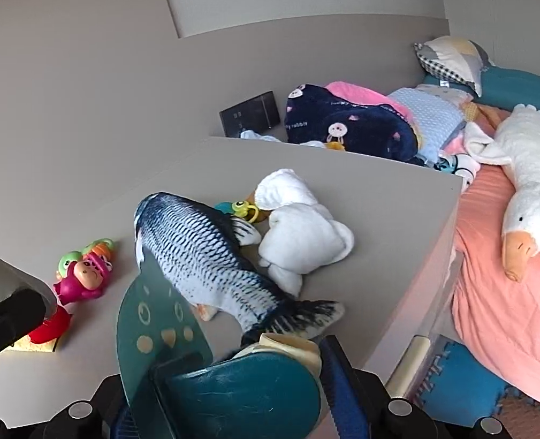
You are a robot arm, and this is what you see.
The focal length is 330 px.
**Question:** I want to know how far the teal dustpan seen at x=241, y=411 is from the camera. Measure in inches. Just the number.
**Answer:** 3.4

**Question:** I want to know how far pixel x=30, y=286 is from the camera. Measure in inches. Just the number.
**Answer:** 4.8

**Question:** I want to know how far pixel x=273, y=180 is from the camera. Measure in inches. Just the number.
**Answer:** 12.1

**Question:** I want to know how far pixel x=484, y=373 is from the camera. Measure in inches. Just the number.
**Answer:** 31.9

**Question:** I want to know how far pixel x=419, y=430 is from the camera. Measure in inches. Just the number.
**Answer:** 2.5

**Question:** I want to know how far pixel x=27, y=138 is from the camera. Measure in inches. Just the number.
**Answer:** 15.7

